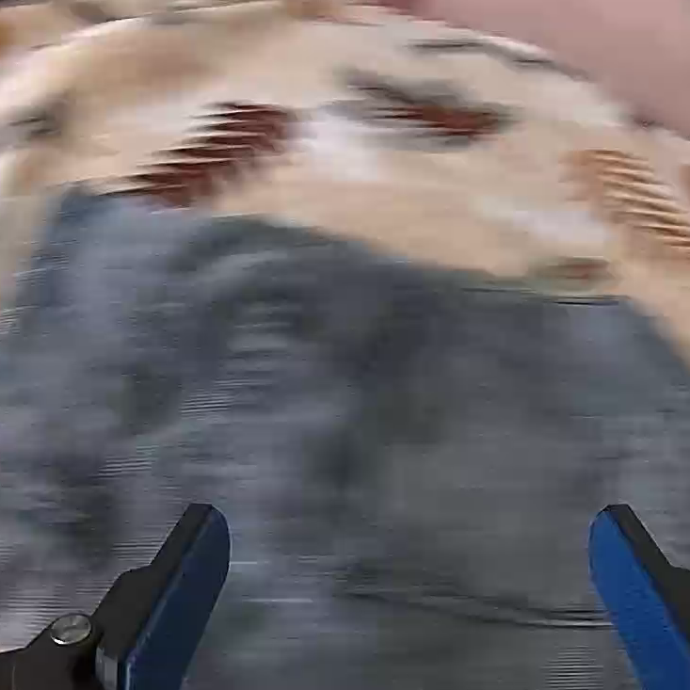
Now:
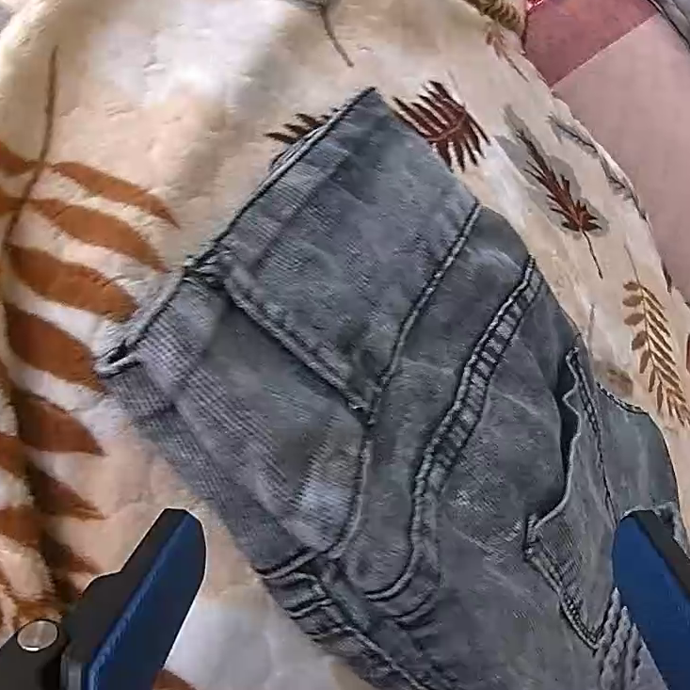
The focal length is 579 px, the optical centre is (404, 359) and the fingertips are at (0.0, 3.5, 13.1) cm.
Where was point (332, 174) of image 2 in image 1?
[40, 299]
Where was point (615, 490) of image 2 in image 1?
[591, 414]
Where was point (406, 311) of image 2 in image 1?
[122, 389]
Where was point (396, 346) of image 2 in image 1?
[110, 433]
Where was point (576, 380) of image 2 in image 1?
[432, 334]
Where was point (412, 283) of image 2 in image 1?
[127, 358]
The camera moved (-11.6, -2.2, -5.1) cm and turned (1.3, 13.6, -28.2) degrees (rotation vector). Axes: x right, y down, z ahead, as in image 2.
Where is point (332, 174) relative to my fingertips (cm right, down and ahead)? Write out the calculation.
Same point in image 1: (40, 299)
Lens distortion: too large to triangulate
Estimated depth ≈ 18.7 cm
Right of the camera ≈ -2.4 cm
Down from the camera ≈ -6.2 cm
Offset = (right, down, depth) − fingertips = (-2.4, -6.2, 18.7) − (0.0, 3.5, 13.1) = (-2.4, -9.7, 5.6) cm
Would closing now pinch that exact spot? no
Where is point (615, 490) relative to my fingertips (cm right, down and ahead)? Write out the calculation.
Same point in image 1: (591, 414)
Lens distortion: large, but it has little effect on this depth
Without the rotation = (591, 414) rotated by (-1.3, -13.6, 28.2) degrees = (404, 471)
Parallax in x = 404 − 615 = -211 px
Pixels from centre = 404 − 404 = 0 px
Depth = (focal length × move right − pixels from centre × move ahead) ÷ parallax = (579 × (-11.6) − 0 × (-5.1)) ÷ (-211) = (-6716.4 − 0) ÷ (-211) = -6716.4 ÷ (-211) = 31.8 cm
Right of the camera ≈ 12.4 cm
Down from the camera ≈ 7.7 cm
Offset = (right, down, depth) − fingertips = (12.4, 7.7, 31.8) − (0.0, 3.5, 13.1) = (12.4, 4.2, 18.7) cm
Would closing now pinch that exact spot? no
